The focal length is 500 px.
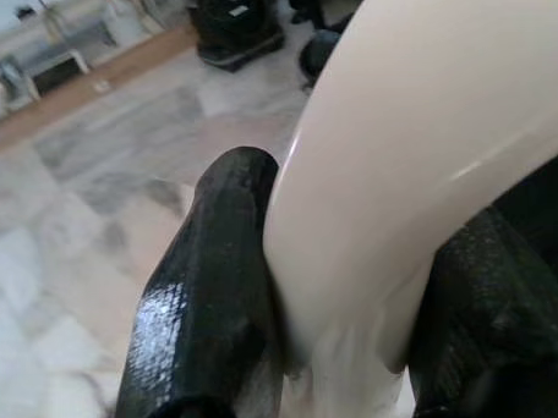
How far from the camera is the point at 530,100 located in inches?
2.80

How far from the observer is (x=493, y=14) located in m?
0.070

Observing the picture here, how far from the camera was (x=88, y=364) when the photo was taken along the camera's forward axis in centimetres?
99.5

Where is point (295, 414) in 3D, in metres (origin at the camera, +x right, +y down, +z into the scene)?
(0.003, 0.034, 0.085)

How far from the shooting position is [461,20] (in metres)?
0.073

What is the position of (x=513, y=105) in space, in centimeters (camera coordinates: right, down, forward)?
(3.4, -1.5, 7.2)

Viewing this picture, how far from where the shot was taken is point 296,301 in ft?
0.230

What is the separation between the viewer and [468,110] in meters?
0.075

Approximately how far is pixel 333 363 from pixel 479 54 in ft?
0.165

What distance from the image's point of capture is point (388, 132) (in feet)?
0.272

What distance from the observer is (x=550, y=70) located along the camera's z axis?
68mm

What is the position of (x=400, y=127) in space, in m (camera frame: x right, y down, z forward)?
(0.020, -0.014, 0.081)

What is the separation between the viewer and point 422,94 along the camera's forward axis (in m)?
0.078
